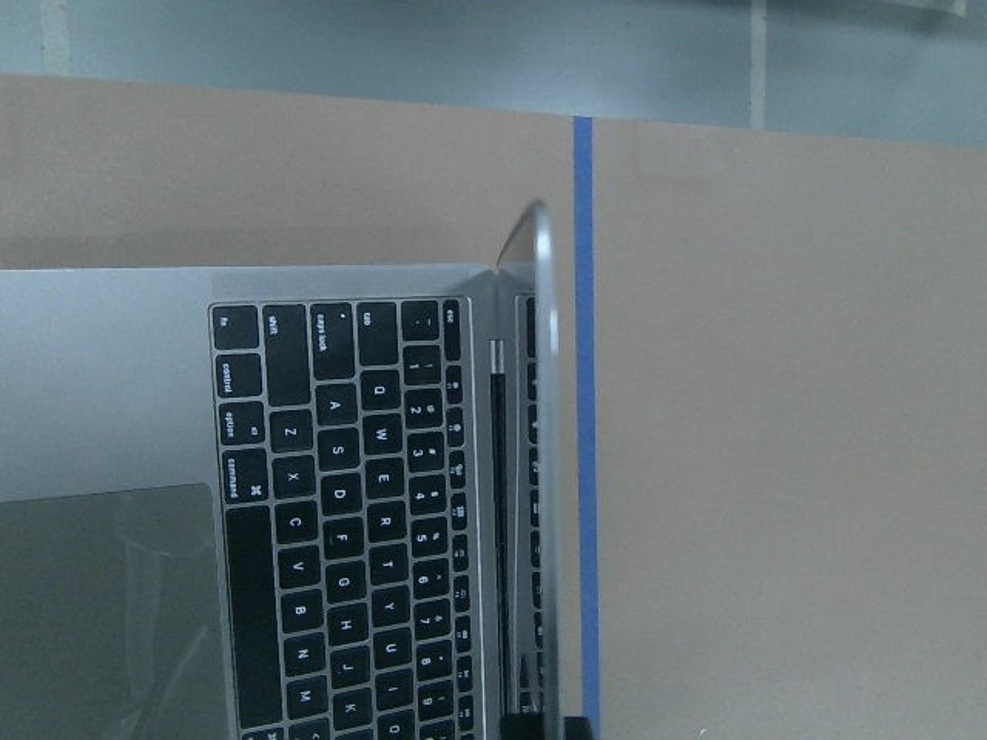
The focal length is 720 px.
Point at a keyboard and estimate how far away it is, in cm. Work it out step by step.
Pixel: (344, 432)
Edge pixels: (224, 526), (471, 517)
Apparent span = √((471 − 224)² + (526 − 517)²) = 247 px
Actual span ≈ 10.0 cm
Distance = focal length × actual span ÷ apparent span = 720 × 10.0 ÷ 247 = 29.1 cm
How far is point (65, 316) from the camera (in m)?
0.252
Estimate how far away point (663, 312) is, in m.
0.391
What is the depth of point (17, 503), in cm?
25.8
